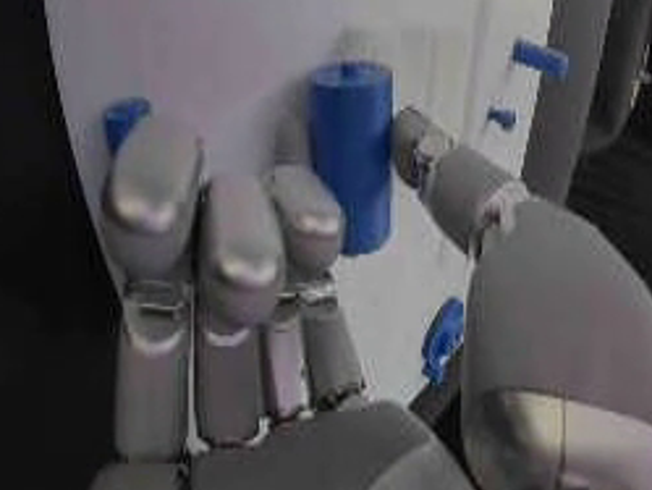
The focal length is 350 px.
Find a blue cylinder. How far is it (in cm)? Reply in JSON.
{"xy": [352, 103], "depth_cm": 12.9}
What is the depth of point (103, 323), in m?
0.11
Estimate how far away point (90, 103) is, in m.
0.08
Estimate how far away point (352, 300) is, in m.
0.21
